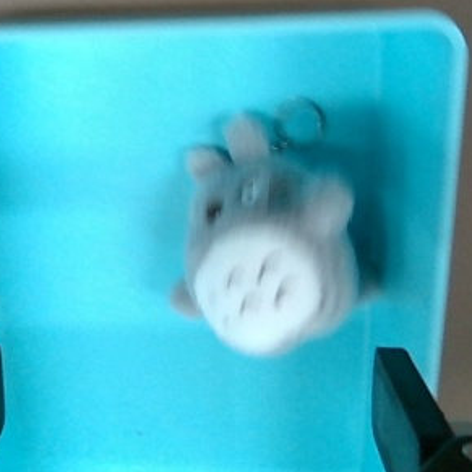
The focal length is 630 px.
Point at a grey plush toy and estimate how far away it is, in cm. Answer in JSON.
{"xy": [271, 257], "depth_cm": 27.2}
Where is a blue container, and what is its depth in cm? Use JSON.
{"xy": [4, 188], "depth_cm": 34.5}
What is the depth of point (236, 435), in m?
0.390
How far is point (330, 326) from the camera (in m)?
0.287
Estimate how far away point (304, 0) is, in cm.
30.6
